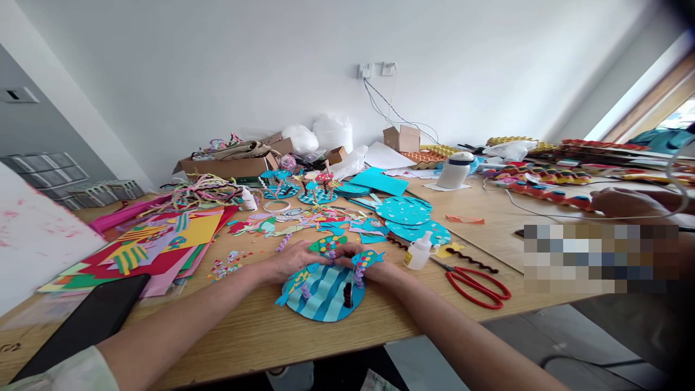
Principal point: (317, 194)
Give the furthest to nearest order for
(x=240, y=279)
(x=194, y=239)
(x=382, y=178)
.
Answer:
(x=382, y=178)
(x=194, y=239)
(x=240, y=279)

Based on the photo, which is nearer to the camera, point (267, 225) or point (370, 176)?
point (267, 225)

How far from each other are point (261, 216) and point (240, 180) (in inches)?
11.70

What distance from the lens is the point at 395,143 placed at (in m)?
1.135

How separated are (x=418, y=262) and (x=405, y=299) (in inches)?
3.92

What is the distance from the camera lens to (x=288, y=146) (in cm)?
91.5

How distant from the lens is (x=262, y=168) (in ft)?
2.252

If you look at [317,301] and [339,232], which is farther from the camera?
[339,232]

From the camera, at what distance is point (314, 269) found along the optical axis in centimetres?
24.0

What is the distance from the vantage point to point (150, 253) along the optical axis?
15.13 inches

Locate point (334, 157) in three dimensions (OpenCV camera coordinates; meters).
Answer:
(0.093, -0.273, 0.940)

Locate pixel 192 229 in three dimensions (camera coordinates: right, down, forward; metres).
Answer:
(-0.338, 0.124, 0.460)

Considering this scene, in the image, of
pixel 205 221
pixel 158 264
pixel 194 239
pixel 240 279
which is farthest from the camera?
pixel 205 221

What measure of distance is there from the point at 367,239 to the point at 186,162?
2.407 feet

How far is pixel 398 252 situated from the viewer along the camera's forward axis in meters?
0.369

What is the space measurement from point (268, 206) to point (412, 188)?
23.40 inches

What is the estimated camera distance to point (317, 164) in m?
1.085

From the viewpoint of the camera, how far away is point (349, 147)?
3.570 feet

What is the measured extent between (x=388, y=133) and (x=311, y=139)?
1.808 ft

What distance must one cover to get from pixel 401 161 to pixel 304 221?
820 millimetres

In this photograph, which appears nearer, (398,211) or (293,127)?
(398,211)

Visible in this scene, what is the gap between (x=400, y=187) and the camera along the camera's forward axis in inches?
26.88

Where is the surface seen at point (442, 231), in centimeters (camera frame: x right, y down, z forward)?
(31.4, 12.2, 42.6)
